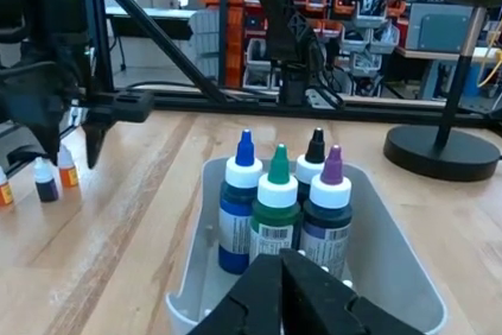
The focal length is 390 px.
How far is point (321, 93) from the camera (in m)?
0.713
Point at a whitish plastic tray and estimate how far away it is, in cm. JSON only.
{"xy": [386, 272], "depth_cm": 26.3}
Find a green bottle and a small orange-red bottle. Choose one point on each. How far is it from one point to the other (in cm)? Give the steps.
Green bottle: pixel (275, 219), depth ≈ 26.6 cm
Small orange-red bottle: pixel (0, 193), depth ≈ 40.1 cm
Offset across the image ≈ 27.8 cm
Depth offset = 40.1 - 26.6 = 13.5 cm
Distance = √(offset across the image² + depth offset²) = √(27.8² + 13.5²) = 30.9 cm
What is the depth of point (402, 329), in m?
0.062
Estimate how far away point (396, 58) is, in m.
2.311
